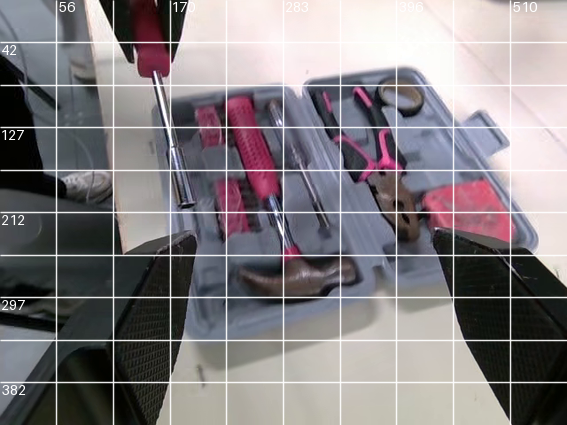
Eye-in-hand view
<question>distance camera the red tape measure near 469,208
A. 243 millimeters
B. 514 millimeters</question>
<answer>A</answer>
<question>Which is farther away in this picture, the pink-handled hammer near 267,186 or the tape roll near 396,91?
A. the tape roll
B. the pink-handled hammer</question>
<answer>A</answer>
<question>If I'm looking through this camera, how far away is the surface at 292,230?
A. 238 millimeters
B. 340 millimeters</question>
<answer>A</answer>
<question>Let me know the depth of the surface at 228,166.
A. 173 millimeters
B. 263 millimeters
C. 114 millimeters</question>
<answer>B</answer>
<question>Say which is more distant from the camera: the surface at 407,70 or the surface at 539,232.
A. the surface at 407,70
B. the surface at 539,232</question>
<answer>A</answer>
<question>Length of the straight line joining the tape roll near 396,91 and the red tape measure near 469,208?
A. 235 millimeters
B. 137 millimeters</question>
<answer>B</answer>
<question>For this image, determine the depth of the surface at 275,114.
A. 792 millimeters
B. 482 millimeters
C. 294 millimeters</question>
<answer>C</answer>
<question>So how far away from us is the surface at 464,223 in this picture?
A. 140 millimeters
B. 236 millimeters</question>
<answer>B</answer>
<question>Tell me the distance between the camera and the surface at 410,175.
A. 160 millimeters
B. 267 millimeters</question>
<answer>B</answer>
